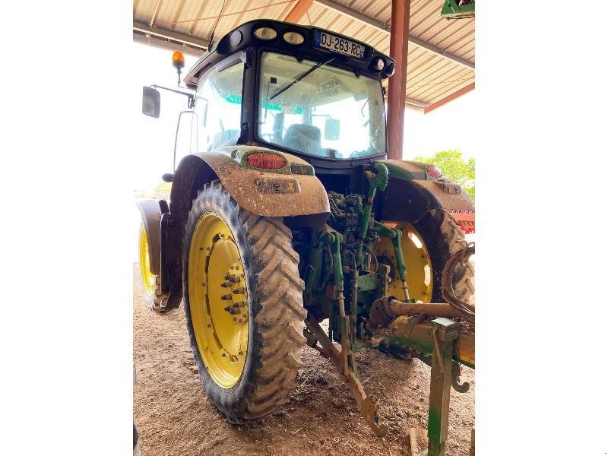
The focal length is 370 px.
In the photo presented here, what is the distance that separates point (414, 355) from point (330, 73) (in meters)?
1.92

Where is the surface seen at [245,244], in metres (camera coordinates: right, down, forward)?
(-0.25, 0.07, 1.60)

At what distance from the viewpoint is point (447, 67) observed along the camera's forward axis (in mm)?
6090

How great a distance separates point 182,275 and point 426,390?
1.65m

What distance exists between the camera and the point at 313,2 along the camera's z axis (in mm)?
5477

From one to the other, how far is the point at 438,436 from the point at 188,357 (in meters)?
1.89

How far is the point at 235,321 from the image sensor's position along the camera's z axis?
2111 millimetres

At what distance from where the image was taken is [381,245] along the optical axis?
267cm

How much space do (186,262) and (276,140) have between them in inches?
36.1

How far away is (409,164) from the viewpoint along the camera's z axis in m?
2.52

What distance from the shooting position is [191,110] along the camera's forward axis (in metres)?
2.95

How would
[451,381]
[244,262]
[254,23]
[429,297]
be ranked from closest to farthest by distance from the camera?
[451,381], [244,262], [254,23], [429,297]

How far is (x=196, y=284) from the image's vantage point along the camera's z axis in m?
2.30

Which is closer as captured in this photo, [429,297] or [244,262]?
[244,262]

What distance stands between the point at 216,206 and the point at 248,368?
2.55 ft

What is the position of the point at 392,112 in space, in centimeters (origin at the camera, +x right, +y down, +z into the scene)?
(119, -154, 496)

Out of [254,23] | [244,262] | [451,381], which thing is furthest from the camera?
[254,23]

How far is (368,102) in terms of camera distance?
8.38 ft

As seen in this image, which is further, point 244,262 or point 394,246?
point 394,246

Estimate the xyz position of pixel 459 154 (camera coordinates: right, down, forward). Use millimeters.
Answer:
(3326, -1570, 7914)

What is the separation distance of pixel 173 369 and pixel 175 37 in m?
3.46

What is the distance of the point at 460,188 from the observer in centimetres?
248

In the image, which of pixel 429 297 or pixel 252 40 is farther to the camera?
pixel 429 297
